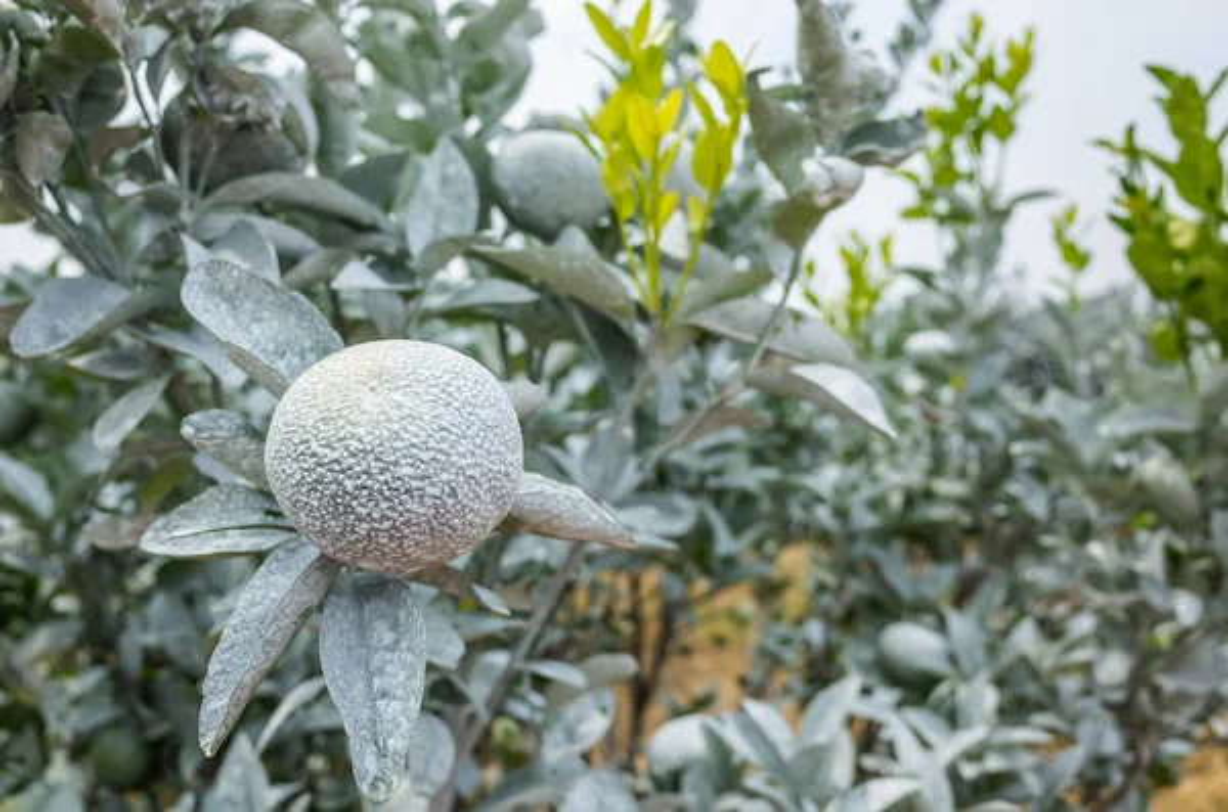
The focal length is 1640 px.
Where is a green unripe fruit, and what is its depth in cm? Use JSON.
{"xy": [396, 455], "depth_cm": 46.0}
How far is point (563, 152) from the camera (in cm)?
66.2
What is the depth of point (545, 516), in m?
0.510
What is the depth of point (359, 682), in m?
0.469
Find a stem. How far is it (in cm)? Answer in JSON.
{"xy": [688, 264], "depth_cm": 59.8}
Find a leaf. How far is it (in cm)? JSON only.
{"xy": [375, 673], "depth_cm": 47.1}
